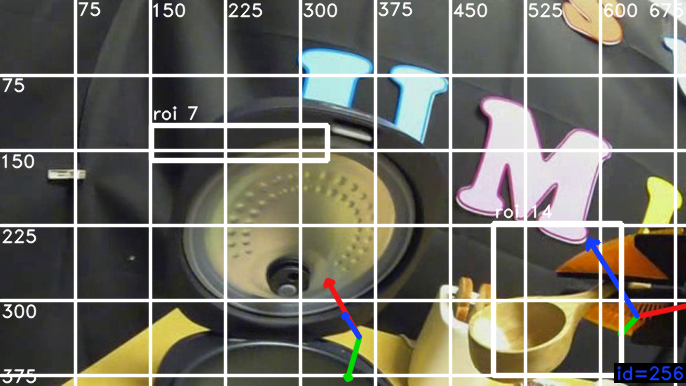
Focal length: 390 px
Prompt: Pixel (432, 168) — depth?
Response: Pixel (432, 168) is at a depth of 305mm.

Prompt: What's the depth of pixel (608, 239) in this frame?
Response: The camera sees pixel (608, 239) at a depth of 786mm.

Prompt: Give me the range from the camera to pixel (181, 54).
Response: Pixel (181, 54) appears at a camera distance of 792mm.

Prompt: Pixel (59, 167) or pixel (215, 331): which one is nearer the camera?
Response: Of pixel (59, 167) and pixel (215, 331), the lower depth value goes to pixel (215, 331).

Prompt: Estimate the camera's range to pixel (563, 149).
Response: Pixel (563, 149) appears at a camera distance of 795mm.

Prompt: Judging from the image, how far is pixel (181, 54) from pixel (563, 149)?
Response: A string stretched from pixel (181, 54) to pixel (563, 149) would measure 903mm.

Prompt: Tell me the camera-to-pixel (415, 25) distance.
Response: The depth of pixel (415, 25) is 816mm.

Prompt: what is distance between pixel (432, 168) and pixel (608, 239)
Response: The distance from pixel (432, 168) to pixel (608, 239) is 771mm.

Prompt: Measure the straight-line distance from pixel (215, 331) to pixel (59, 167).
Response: Measured point to point, pixel (215, 331) and pixel (59, 167) are 665mm apart.

